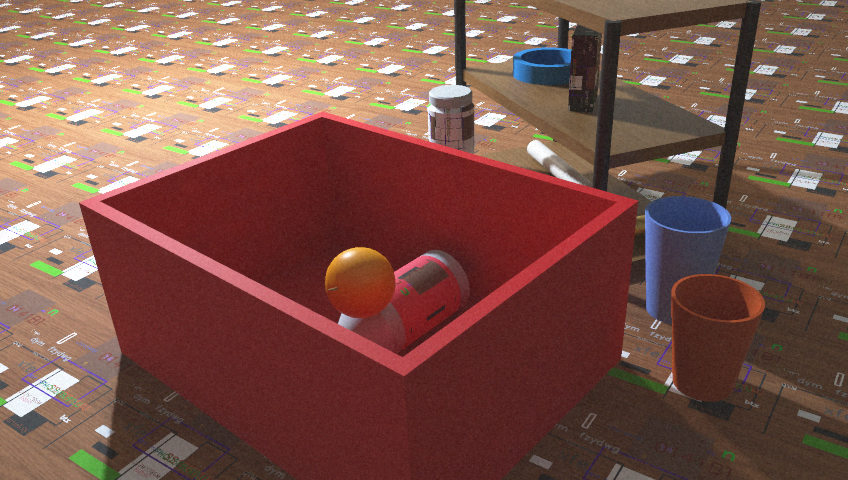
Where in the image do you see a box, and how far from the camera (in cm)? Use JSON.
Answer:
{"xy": [584, 69], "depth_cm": 88.0}

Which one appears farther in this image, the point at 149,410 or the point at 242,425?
the point at 149,410

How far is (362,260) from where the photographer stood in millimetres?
663

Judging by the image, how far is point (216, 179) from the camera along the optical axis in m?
0.79

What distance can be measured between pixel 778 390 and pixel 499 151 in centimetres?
58.6

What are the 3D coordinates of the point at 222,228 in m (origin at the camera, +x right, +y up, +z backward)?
(-0.214, 0.012, -0.811)

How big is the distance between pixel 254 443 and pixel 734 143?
0.59 metres

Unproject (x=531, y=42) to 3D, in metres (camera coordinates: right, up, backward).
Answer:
(0.251, 0.461, -1.779)

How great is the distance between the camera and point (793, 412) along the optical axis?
663 millimetres

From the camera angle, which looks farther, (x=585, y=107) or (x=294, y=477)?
(x=585, y=107)

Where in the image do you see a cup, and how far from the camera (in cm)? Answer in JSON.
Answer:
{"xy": [679, 246], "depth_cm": 72.9}

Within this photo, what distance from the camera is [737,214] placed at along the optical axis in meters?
0.99

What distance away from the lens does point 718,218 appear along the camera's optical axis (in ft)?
2.51

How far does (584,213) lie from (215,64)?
4.122ft

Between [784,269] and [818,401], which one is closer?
[818,401]

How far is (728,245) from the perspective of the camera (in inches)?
36.23

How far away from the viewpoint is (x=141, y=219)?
0.73 metres

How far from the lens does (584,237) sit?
1.973 ft

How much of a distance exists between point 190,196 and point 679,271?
1.611ft
